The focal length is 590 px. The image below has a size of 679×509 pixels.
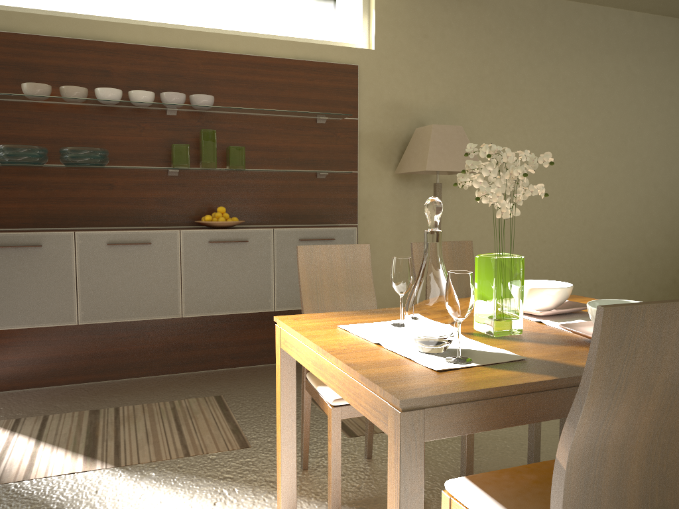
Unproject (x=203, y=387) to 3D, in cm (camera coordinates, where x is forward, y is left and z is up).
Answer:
(386, 90, -87)

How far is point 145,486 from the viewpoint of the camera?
2.51 meters

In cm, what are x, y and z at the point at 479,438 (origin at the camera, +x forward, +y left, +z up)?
(303, -72, -95)

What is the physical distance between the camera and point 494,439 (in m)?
3.02

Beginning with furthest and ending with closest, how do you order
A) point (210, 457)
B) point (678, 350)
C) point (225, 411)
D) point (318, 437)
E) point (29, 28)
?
1. point (29, 28)
2. point (225, 411)
3. point (318, 437)
4. point (210, 457)
5. point (678, 350)

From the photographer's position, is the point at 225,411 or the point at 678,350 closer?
the point at 678,350

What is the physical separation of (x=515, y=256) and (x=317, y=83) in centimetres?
293

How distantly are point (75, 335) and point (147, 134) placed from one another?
4.67 ft

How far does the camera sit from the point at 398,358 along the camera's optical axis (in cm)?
157

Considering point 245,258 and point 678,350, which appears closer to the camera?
point 678,350

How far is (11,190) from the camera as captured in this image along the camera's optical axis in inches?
145

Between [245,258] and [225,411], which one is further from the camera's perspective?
[245,258]

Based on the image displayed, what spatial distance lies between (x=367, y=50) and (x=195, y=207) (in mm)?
1797

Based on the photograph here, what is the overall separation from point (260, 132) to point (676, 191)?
4.27m

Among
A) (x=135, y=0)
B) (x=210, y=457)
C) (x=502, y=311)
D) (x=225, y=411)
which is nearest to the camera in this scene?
(x=502, y=311)

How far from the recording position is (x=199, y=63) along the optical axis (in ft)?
13.3

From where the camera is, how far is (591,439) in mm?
1161

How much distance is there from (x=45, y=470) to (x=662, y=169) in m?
5.77

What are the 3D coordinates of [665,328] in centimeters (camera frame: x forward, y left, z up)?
(113, -62, -14)

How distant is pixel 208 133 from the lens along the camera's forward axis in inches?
154

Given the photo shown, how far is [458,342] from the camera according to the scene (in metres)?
1.52

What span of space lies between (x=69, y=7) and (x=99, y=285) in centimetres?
186

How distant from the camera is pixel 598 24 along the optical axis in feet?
17.5
